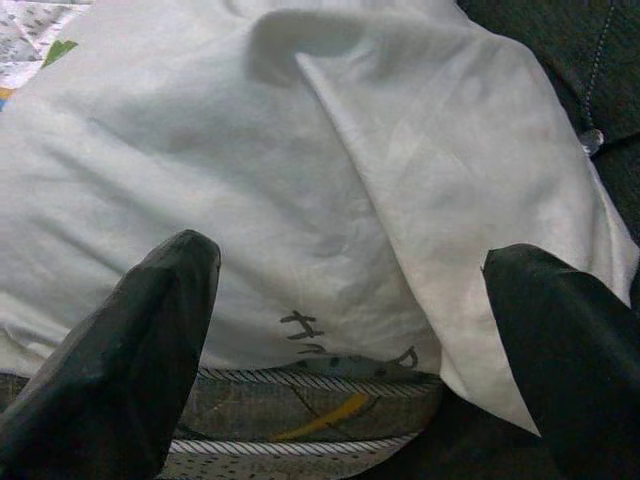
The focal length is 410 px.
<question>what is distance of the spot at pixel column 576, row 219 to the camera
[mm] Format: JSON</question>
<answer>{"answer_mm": 165}</answer>
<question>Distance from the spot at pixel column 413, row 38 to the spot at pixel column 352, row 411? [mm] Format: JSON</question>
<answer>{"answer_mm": 231}</answer>
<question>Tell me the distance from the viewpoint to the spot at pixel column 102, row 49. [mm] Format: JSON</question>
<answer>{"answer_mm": 198}</answer>
